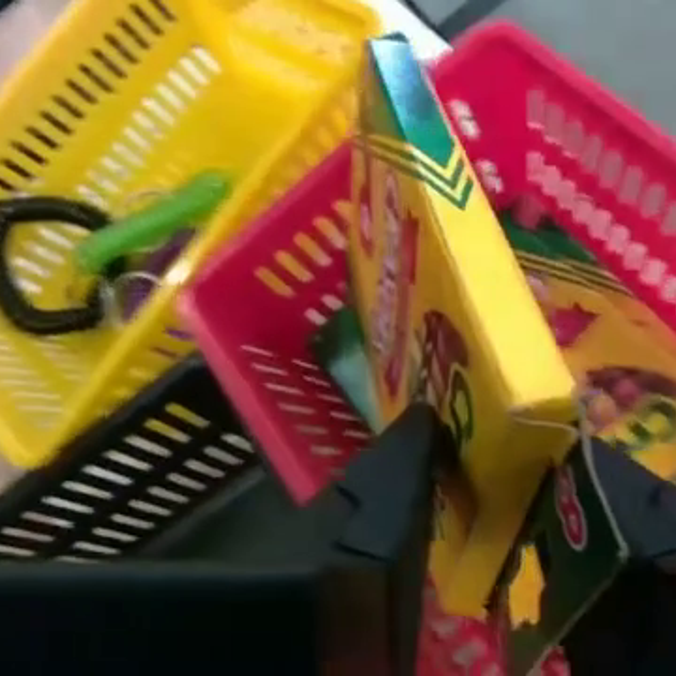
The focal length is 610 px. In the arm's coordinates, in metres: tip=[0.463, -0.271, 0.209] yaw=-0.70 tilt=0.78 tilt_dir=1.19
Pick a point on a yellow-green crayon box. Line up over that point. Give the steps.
Yellow-green crayon box: at (444, 322)
Where the gripper would land: (489, 438)
Error right in the picture ≈ -0.001 m
Error up in the picture ≈ 0.012 m
Picture right, in the arm's axes = (cos(yaw), sin(yaw)) = (cos(-0.70), sin(-0.70)) = (0.765, -0.644)
Picture up, in the arm's axes = (-sin(yaw), cos(yaw)) = (0.644, 0.765)
Move = error right · picture right + error up · picture up = -0.001 · (0.765, -0.644) + 0.012 · (0.644, 0.765) = (0.007, 0.010) m
Target = tip + move = (0.463, -0.271) + (0.007, 0.010) = (0.470, -0.261) m
Distance to move = √(0.007² + 0.010²) = 0.012 m
Lined up to begin with (within 0.02 m)? 0.012 < 0.02, so yes
